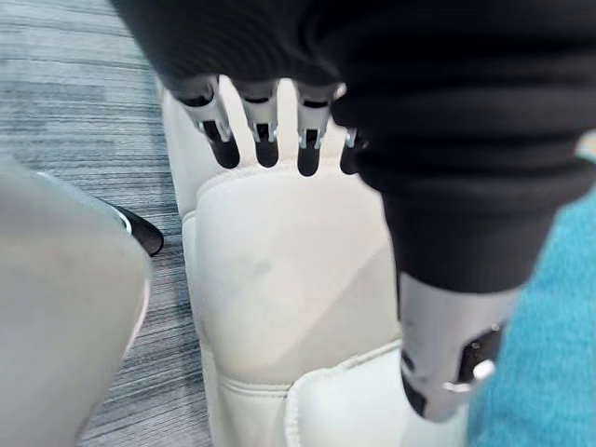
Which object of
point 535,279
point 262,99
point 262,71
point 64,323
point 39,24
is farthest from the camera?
point 39,24

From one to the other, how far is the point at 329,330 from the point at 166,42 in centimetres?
22.1

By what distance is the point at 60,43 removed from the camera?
0.515m

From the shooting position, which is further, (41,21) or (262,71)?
(41,21)

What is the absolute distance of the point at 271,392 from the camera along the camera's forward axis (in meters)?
0.233

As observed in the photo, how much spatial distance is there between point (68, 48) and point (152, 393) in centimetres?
65.5

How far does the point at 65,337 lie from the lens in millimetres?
150

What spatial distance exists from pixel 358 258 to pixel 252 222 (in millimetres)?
100

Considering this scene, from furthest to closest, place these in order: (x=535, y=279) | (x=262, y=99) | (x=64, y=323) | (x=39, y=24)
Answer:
1. (x=39, y=24)
2. (x=535, y=279)
3. (x=64, y=323)
4. (x=262, y=99)

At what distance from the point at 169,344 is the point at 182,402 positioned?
0.363ft

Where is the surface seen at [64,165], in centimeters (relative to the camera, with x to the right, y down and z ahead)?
(-41.9, -11.8, 48.8)

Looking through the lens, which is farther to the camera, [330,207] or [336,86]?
[330,207]

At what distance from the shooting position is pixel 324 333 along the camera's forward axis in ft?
0.773

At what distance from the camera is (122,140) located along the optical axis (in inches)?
20.88

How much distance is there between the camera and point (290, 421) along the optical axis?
0.690ft

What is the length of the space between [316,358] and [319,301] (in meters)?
0.046

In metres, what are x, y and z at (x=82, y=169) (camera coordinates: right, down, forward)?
(-0.395, -0.112, 0.498)

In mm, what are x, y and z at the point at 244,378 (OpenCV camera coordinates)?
(-53, 127, 245)

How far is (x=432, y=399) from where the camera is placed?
61mm

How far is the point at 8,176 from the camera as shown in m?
0.161

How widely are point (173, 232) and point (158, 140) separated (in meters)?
0.186

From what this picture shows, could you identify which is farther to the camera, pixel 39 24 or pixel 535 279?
pixel 39 24

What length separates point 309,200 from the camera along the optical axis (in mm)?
242
